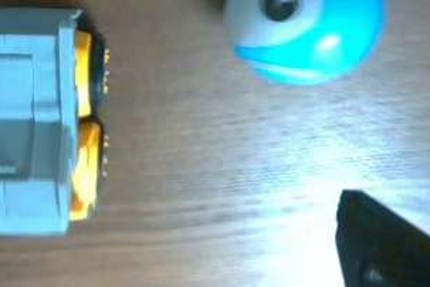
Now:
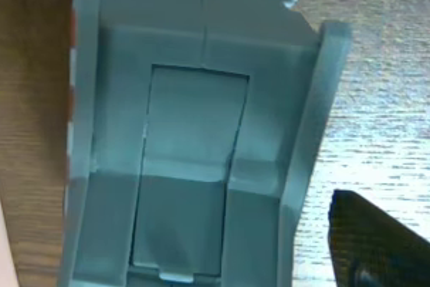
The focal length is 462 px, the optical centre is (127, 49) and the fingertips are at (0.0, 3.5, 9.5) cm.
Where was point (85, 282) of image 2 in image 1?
out of view
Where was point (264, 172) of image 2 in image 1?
[51, 109]
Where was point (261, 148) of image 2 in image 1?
[47, 95]
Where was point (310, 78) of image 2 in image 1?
[58, 52]
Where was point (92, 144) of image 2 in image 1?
out of view
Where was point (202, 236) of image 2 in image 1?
[21, 148]
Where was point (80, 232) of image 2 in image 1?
out of view
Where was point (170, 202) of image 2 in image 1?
[4, 132]
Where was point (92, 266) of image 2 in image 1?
out of view
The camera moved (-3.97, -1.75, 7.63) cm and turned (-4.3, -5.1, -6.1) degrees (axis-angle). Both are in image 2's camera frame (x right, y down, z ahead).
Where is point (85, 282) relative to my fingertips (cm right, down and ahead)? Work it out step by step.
Same point in image 1: out of view, so can't triangulate
Depth by eye ≈ 8.6 cm
Right of the camera = (x - centre x) * depth / focal length = (85 - 127) * 8.6 / 462 = -0.8 cm
Down from the camera = (y - centre y) * depth / focal length = (282 - 49) * 8.6 / 462 = 4.3 cm
Offset = (right, down, depth) - fingertips = (-0.8, 4.3, 8.6) - (0.0, 3.5, 9.5) = (-0.8, 0.8, -0.9) cm
Between the fingers? yes
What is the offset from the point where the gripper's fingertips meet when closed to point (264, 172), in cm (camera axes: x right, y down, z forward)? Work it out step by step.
Same point in image 1: (51, 109)
Lens distortion: small
With the camera's turn undone = (51, 109) rotated by (4.3, 5.1, 6.1) degrees = (89, 68)
Parallax in x = 89 - 264 = -175 px
Pixels from centre = 89 - 127 = -38 px
Depth = (focal length * move right - pixels from centre * move ahead) / parallax = (462 * (-3.97) - (-38) * 7.63) / (-175) = (-1834.14 - (-289.94)) / (-175) = -1544.2 / (-175) = 8.8 cm
Right of the camera = (x - centre x) * depth / focal length = (264 - 127) * 8.8 / 462 = 2.6 cm
Down from the camera = (y - centre y) * depth / focal length = (172 - 49) * 8.8 / 462 = 2.3 cm
Offset = (right, down, depth) - fingertips = (2.6, 2.3, 8.8) - (0.0, 3.5, 9.5) = (2.6, -1.2, -0.7) cm
Between the fingers? maybe
